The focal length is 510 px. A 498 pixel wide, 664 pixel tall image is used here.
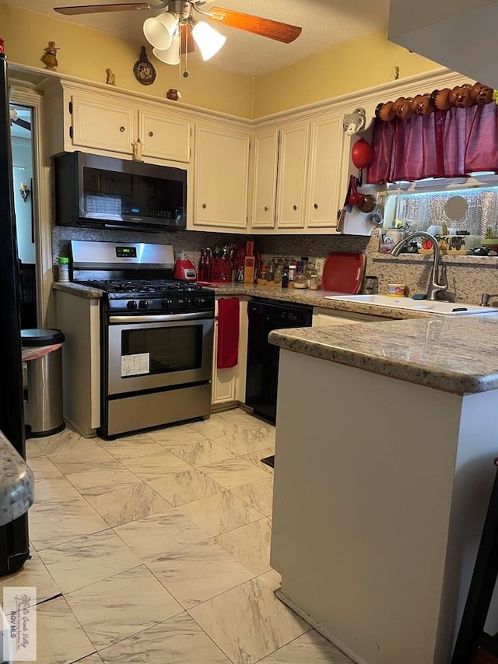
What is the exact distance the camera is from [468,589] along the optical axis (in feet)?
4.13

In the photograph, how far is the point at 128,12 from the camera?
3016 mm

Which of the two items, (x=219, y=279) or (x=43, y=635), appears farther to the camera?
(x=219, y=279)

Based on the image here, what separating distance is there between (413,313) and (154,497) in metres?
1.58

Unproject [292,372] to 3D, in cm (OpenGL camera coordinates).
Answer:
(14, -13, -161)

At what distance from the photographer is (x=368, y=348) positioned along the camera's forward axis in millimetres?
1403

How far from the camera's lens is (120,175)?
10.9ft

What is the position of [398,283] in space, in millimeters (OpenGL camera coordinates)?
(982, 318, -3332)

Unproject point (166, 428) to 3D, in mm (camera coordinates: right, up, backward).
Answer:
(-552, -643, -3369)

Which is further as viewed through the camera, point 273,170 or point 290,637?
point 273,170

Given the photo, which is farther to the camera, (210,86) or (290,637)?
(210,86)

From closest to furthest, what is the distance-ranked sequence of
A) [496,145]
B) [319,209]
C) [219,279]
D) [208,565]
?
1. [208,565]
2. [496,145]
3. [319,209]
4. [219,279]

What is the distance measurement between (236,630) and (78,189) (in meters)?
2.59

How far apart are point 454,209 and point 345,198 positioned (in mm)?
681

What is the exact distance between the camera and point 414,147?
309 centimetres

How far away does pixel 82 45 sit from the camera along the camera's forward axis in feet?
10.7

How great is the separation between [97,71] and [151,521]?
9.34ft

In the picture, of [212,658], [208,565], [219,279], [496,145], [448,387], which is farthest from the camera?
[219,279]

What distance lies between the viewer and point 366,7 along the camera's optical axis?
2836 millimetres

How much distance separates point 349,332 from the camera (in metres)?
1.66

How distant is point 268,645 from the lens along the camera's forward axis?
1557 millimetres

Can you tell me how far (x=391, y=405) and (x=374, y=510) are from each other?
1.00ft

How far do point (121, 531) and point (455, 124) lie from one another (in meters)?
2.75
